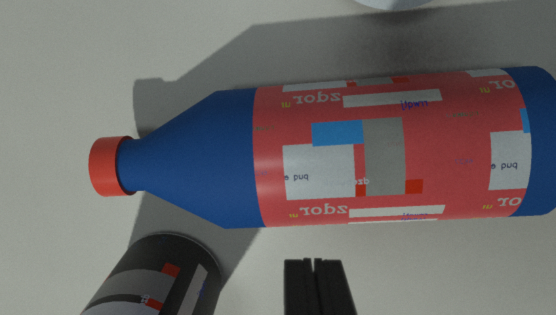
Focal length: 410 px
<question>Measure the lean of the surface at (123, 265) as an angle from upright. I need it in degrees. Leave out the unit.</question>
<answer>1</answer>
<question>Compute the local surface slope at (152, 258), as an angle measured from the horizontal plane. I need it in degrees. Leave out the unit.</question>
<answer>90</answer>
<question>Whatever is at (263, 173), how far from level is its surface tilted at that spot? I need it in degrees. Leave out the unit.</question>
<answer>8</answer>
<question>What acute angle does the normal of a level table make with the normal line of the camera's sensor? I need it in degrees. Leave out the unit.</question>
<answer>22</answer>
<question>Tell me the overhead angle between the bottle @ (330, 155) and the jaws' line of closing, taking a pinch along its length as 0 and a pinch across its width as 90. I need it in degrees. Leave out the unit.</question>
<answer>6</answer>
